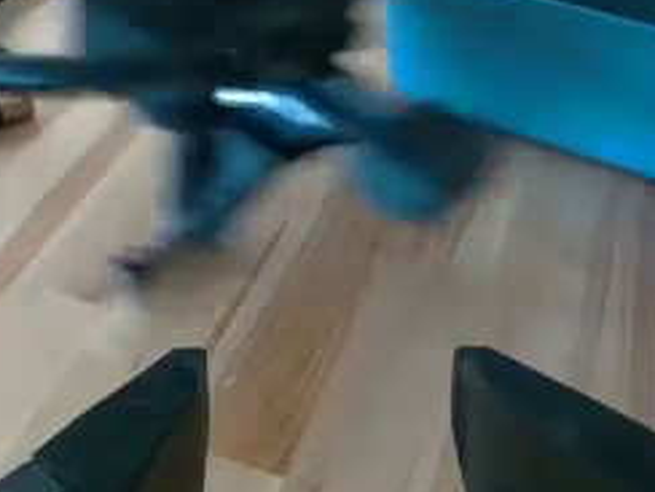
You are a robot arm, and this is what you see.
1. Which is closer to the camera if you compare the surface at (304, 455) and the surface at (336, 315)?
surface at (304, 455)
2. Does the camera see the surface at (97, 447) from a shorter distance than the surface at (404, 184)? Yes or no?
Yes.
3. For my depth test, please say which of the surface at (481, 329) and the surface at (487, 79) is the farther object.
surface at (487, 79)
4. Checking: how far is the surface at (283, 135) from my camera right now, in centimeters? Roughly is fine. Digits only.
29
